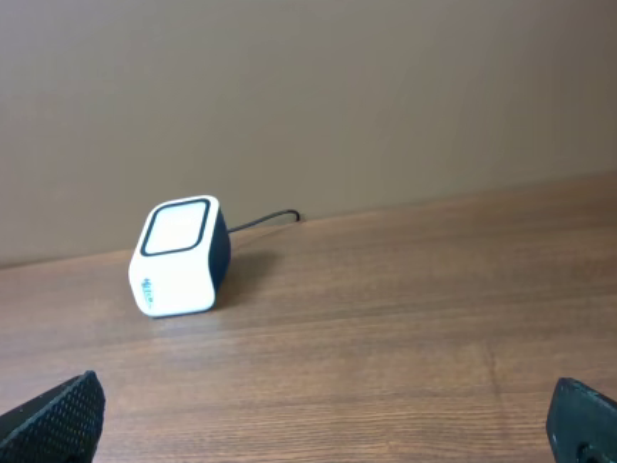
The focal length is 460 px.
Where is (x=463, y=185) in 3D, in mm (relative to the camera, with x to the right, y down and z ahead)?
(203, -60, 596)

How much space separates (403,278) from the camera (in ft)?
1.518

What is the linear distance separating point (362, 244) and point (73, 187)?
0.423 meters

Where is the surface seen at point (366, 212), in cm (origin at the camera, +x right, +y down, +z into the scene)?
(7.9, -2.5, 62.0)

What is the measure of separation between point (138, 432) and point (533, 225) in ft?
1.408

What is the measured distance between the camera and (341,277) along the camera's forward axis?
1.618ft

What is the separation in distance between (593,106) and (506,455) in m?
0.444

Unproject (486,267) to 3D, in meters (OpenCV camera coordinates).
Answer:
(0.174, 0.035, 0.445)

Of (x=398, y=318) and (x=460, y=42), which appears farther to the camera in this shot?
(x=460, y=42)

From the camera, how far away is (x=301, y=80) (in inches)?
22.04

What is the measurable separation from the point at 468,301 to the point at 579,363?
108mm

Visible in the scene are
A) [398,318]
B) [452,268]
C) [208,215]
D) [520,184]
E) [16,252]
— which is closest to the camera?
[398,318]

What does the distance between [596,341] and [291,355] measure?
9.32 inches

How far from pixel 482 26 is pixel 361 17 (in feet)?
0.446

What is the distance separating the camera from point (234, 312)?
0.477 m

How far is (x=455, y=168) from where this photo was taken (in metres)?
0.587

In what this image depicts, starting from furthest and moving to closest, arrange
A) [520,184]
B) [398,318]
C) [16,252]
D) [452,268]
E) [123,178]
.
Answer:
1. [16,252]
2. [123,178]
3. [520,184]
4. [452,268]
5. [398,318]

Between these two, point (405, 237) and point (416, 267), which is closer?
point (416, 267)

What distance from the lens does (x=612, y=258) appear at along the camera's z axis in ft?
1.353

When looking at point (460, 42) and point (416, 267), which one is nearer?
point (416, 267)

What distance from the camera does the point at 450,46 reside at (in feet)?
1.709

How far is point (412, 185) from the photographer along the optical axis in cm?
60.5

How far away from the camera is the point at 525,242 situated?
1.534 feet
